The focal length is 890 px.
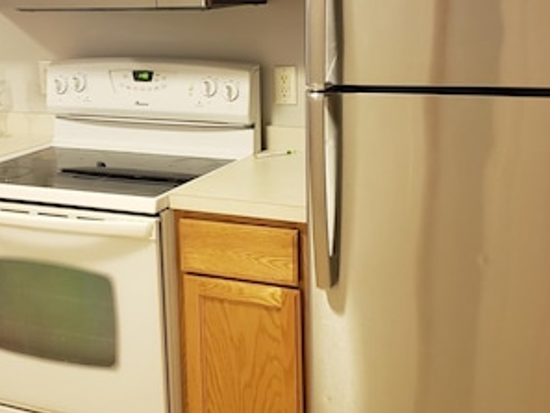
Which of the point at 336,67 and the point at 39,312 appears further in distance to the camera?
the point at 39,312

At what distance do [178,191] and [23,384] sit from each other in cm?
74

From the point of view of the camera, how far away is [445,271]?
1811 mm

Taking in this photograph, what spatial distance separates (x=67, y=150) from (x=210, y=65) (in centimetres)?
58

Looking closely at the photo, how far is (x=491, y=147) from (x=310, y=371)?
667mm

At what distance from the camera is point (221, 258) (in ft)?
7.23

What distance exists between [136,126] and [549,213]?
145cm

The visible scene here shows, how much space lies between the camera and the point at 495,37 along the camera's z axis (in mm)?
1677

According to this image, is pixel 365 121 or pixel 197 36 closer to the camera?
pixel 365 121

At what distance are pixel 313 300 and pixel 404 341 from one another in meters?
0.21

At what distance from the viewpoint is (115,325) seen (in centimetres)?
231

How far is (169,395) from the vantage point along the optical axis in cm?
231

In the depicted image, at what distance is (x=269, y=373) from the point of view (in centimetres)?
222

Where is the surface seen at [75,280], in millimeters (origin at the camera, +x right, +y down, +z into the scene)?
(-531, 197, 2341)

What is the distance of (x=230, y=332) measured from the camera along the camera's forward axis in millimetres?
2235

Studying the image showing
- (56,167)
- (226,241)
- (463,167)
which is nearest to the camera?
(463,167)

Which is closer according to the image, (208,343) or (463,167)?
(463,167)

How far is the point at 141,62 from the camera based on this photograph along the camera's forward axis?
274cm

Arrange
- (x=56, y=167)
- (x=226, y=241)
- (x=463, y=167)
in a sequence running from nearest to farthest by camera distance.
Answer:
1. (x=463, y=167)
2. (x=226, y=241)
3. (x=56, y=167)

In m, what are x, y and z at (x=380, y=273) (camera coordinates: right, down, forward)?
(0.21, 0.14, 1.86)

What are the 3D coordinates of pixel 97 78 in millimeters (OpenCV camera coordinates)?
(-569, -409, 2804)

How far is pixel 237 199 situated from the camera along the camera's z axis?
85.1 inches

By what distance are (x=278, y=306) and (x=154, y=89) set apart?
907 mm
